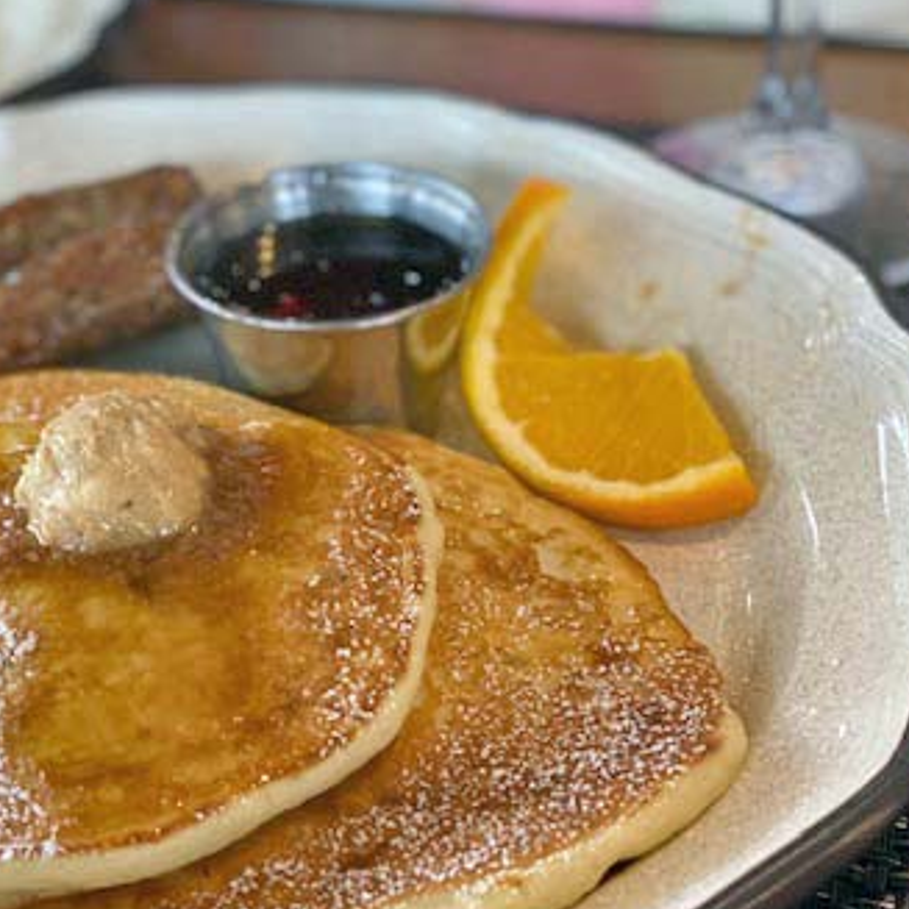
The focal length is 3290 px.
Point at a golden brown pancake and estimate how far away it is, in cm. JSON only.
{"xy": [432, 810], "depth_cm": 48.3}
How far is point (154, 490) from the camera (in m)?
0.513
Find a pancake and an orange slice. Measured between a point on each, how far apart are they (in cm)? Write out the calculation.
Pancake: at (6, 665), depth ≈ 50.0 cm
Orange slice: at (590, 401), depth ≈ 57.1 cm
Offset in the image plane ≈ 10.6 cm
Depth offset = 57.1 − 50.0 = 7.1 cm
Distance = √(offset in the image plane² + depth offset²) = √(10.6² + 7.1²) = 12.8 cm
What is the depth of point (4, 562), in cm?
51.5
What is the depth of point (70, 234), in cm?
62.6
